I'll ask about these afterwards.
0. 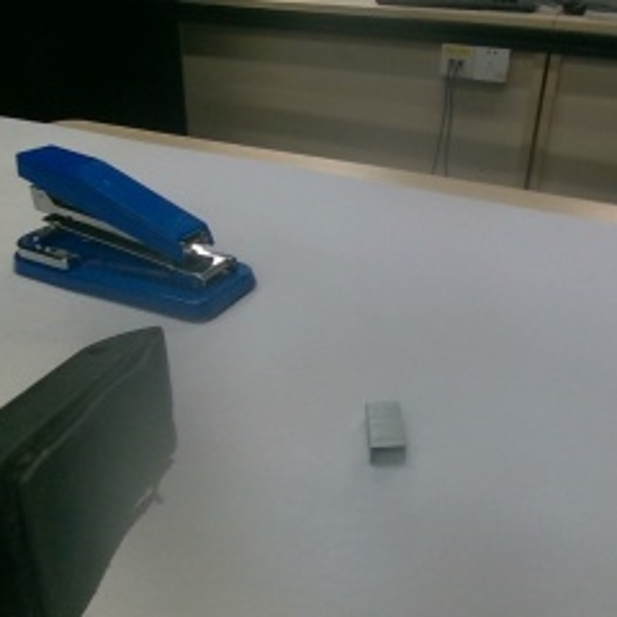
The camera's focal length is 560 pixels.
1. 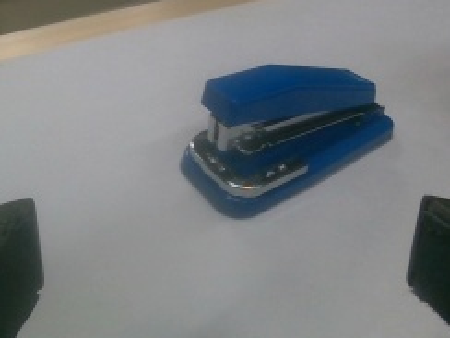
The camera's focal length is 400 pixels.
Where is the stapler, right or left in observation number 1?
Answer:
right
